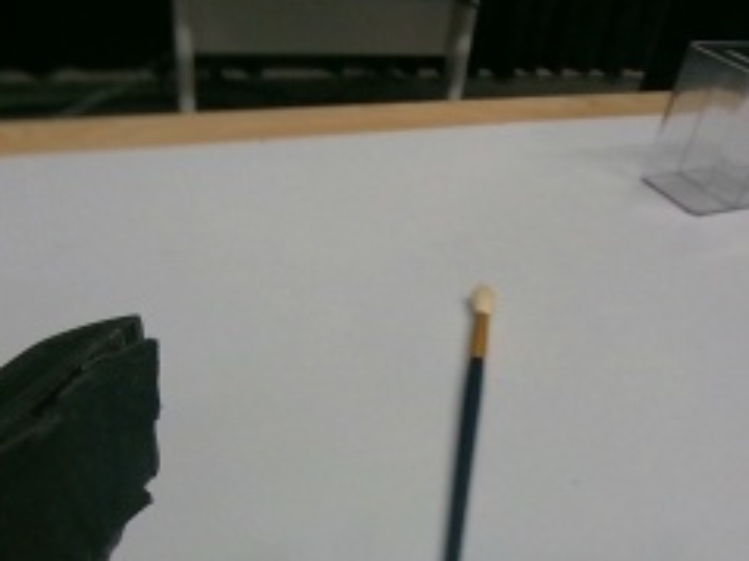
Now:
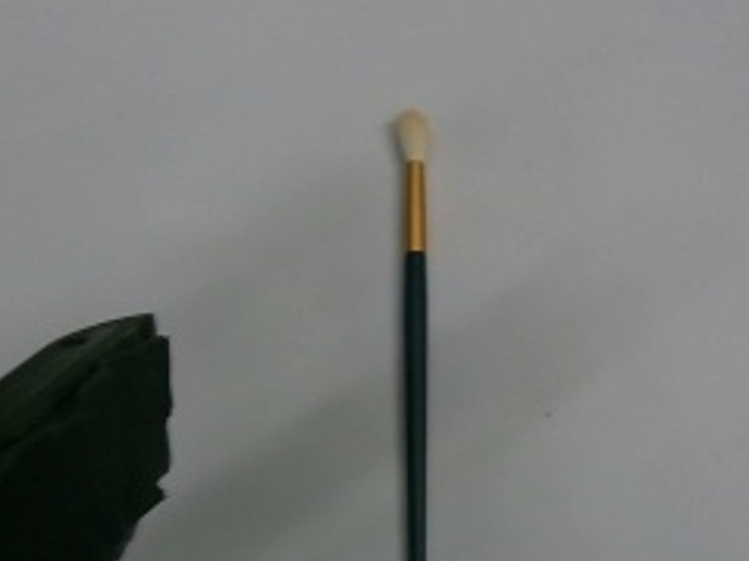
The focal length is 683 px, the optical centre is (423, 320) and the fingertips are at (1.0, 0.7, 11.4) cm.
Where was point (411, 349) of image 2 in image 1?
[467, 417]
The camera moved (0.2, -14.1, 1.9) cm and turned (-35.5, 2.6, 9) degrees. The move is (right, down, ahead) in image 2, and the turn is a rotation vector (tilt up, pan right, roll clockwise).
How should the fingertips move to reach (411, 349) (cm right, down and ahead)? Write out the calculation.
In image 1: (467, 417)
Lens distortion: small
With the camera's turn undone = (467, 417) rotated by (35.5, -2.6, -9) degrees = (418, -39)
Disparity in y = -39 − 349 = -388 px
Pixels from centre = -39 − 320 = -359 px
Depth = (focal length × move down − pixels from centre × move ahead) / disparity = (683 × (-14.1) − (-359) × 1.9) / (-388) = (-9630.3 − (-682.1)) / (-388) = -8948.2 / (-388) = 23.1 cm
Right of the camera = (x − centre x) × depth / focal length = (411 − 423) × 23.1 / 683 = -0.4 cm
Down from the camera = (y − centre y) × depth / focal length = (349 − 320) × 23.1 / 683 = 1.0 cm
Offset = (right, down, depth) − fingertips = (-0.4, 1.0, 23.1) − (1.0, 0.7, 11.4) = (-1.4, 0.3, 11.7) cm
Would the fingertips close on that exact spot? no
